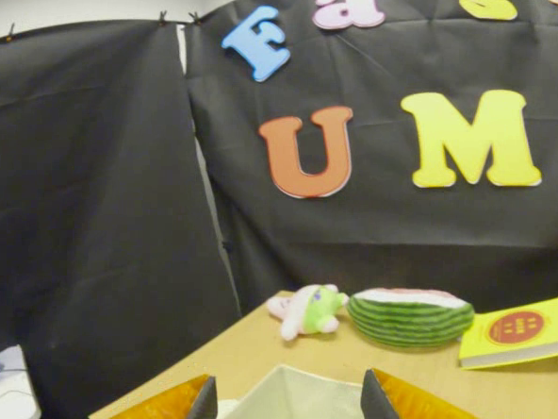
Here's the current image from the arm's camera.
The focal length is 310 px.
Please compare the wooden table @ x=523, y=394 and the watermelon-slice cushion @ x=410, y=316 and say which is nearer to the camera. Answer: The wooden table, it seems.
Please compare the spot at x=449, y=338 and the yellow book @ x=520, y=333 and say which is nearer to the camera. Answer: The yellow book @ x=520, y=333, it seems.
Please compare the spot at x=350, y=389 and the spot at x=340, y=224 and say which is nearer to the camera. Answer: The spot at x=350, y=389, it seems.
